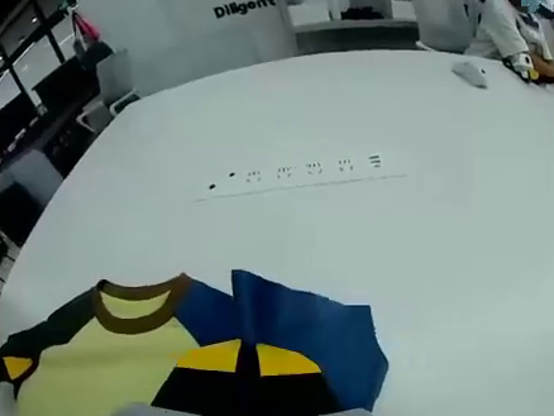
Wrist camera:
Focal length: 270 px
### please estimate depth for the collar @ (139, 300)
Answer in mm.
approximately 255mm

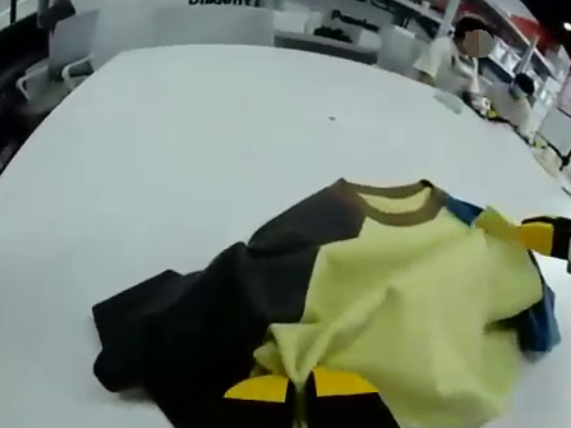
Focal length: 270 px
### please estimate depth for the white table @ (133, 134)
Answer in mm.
approximately 286mm

